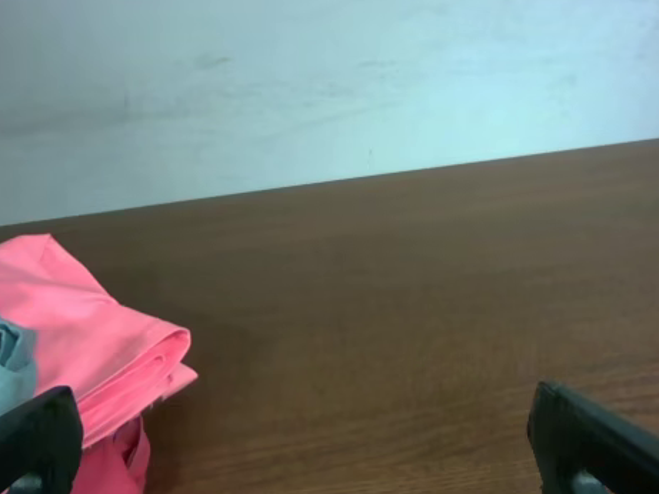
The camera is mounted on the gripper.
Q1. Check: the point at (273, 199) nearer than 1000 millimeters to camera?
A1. yep

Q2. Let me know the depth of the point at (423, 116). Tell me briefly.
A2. Close to 590 millimeters.

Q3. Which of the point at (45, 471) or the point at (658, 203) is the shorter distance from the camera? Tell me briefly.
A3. It looks like the point at (45, 471) is nearer.

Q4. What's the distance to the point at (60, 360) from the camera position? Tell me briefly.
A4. Around 252 millimeters.

